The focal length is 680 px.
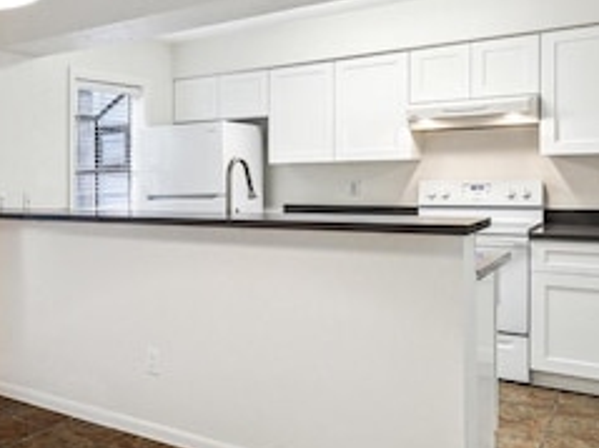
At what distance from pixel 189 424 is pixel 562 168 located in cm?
303

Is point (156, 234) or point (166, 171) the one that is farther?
point (166, 171)

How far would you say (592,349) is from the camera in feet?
14.2

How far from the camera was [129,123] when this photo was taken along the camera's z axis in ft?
18.1

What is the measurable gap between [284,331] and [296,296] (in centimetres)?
16

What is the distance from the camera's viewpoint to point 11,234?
3700 millimetres

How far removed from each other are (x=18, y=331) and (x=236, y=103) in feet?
8.87

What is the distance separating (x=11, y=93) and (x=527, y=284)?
3342 mm

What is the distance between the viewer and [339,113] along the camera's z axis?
521 centimetres

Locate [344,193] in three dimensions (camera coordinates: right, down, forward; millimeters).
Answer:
(292, -246, 5554)

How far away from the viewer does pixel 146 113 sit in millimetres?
5546

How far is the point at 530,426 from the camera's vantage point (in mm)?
3806

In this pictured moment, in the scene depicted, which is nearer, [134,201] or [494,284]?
[494,284]

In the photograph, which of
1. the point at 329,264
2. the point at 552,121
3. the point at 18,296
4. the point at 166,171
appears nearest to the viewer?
the point at 329,264

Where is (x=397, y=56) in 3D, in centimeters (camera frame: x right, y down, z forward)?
(62, -118, 500)

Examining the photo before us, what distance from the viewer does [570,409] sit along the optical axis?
4128mm

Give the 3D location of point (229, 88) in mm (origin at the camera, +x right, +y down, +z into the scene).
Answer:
(-610, -1126, 5611)

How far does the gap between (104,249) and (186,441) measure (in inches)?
40.1

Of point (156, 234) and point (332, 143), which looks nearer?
point (156, 234)

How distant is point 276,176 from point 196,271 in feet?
9.04

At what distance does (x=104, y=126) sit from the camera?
211 inches

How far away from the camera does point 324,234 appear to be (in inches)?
111

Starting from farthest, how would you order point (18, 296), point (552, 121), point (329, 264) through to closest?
point (552, 121) > point (18, 296) > point (329, 264)
